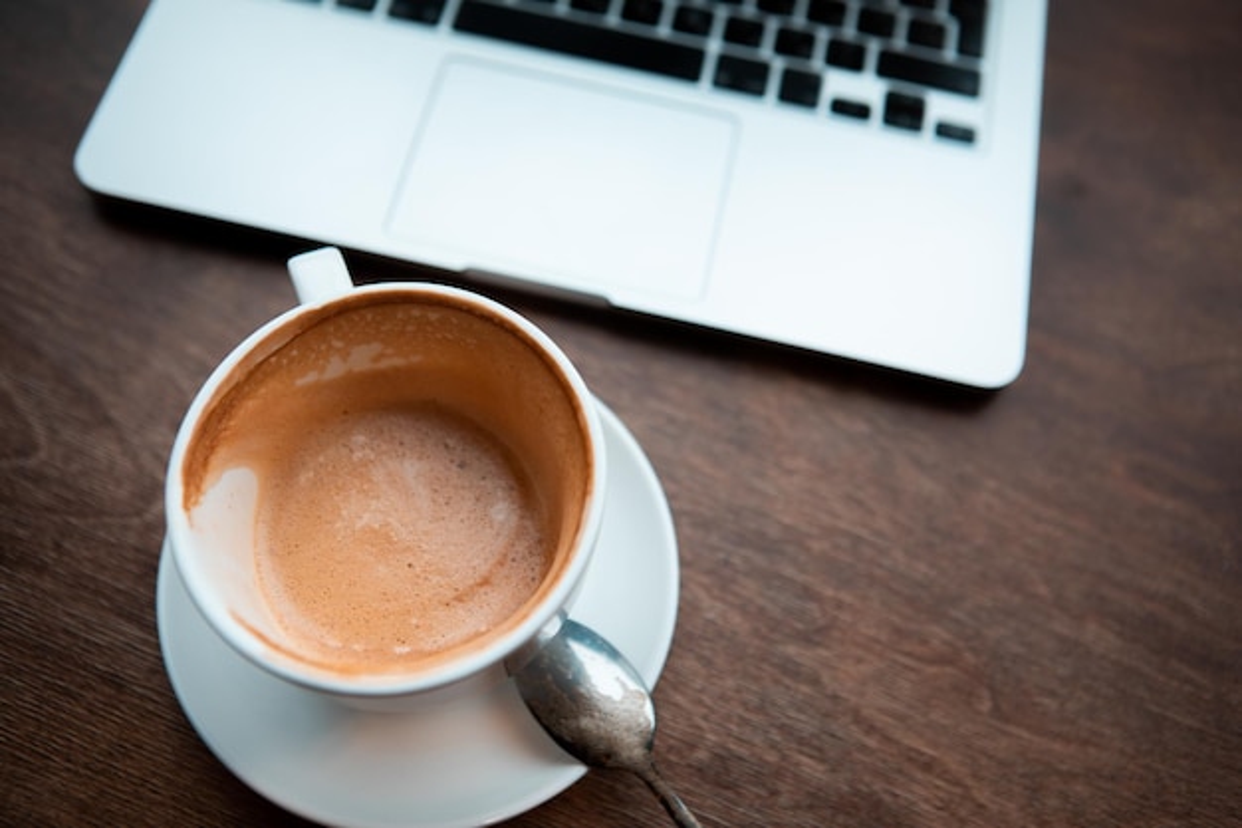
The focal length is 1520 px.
1. How far does the camera sit from the white coffee cup at (x=288, y=479)?
~398 millimeters
2. From the camera's point of view, which is nearer: pixel (x=856, y=62) or the cup rim at (x=439, y=668)?
The cup rim at (x=439, y=668)
3. Depth reading at pixel (x=502, y=533)?
~399 millimeters
4. Where along the depth axis is pixel (x=1235, y=483), counting from the camera?
~445 millimeters
5. So how far is the white coffee cup at (x=288, y=479) from the cup rim at (x=439, y=668)?
~81 millimeters
6. I'd like to know the distance between pixel (x=856, y=62) and pixel (x=1235, y=483).
~170 millimeters
7. How much distance separates the camera from pixel (x=802, y=453)?
~440 millimeters
